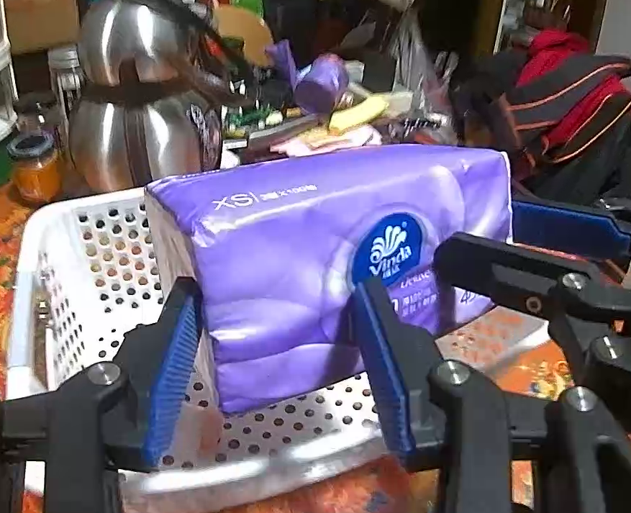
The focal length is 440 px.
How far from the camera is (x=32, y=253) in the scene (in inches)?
9.22

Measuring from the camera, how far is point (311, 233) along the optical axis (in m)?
0.118

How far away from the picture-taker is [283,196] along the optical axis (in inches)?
4.72

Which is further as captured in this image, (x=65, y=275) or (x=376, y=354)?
(x=65, y=275)

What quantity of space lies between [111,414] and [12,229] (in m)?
0.461

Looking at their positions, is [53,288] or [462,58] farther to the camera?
[462,58]

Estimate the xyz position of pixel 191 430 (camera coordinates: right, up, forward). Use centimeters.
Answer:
(-8.2, -12.4, 28.4)

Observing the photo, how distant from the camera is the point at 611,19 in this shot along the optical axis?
90.77 inches

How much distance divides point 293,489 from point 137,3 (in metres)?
0.404

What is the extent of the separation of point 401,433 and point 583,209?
11.8 cm

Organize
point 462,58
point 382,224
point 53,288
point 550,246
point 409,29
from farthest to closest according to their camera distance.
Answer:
point 462,58 → point 409,29 → point 53,288 → point 550,246 → point 382,224

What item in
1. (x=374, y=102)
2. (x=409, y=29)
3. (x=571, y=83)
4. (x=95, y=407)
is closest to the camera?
(x=95, y=407)

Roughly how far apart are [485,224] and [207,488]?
5.85 inches

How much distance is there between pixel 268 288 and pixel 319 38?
1109 mm

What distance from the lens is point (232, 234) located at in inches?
4.27

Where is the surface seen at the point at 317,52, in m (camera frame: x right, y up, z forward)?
(0.011, 0.529, 1.071)

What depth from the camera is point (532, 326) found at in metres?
0.255

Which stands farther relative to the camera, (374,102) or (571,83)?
(571,83)

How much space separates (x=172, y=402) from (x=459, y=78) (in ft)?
3.331

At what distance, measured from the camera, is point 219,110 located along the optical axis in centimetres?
44.0

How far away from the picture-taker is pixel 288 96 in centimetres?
62.3

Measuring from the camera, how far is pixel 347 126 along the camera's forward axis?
60.2cm

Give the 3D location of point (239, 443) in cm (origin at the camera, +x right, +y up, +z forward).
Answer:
(-4.8, -13.0, 28.3)
